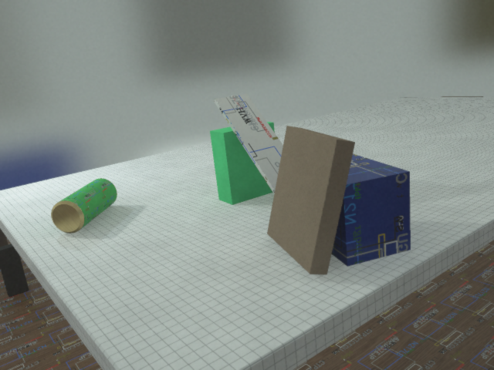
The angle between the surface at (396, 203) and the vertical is 0°.
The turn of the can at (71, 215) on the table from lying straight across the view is 83°.
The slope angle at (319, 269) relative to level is 90°.
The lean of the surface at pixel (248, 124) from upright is 47°.
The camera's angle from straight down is 74°.
